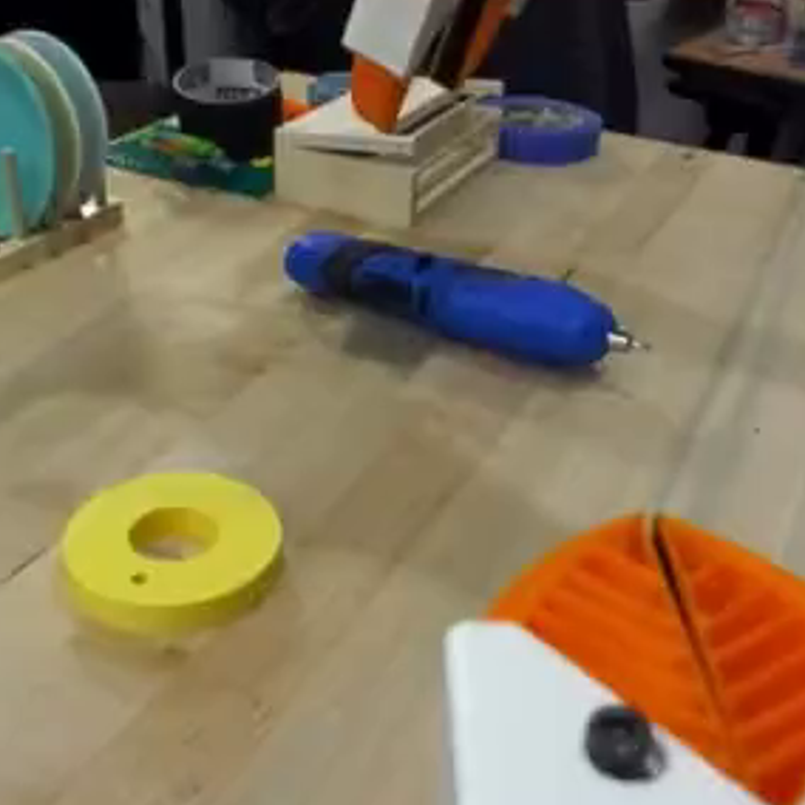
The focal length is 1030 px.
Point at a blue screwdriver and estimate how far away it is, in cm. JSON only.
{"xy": [525, 316], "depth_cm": 56.6}
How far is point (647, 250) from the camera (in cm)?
73.2
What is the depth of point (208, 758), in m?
0.35
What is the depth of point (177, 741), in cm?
35.8
